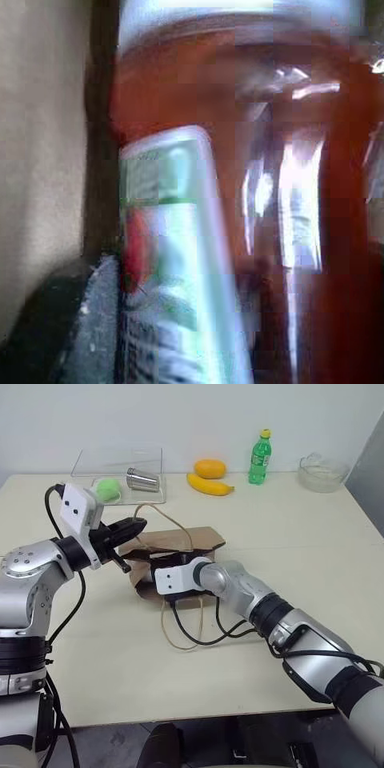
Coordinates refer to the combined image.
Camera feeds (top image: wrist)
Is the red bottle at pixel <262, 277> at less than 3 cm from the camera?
No
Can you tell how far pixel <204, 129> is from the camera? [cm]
8.2 cm
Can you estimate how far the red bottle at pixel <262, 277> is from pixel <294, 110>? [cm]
3.0 cm
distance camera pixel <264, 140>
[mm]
80 mm
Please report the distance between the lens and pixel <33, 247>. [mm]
86 mm
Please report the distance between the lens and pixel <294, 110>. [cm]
8.2 cm
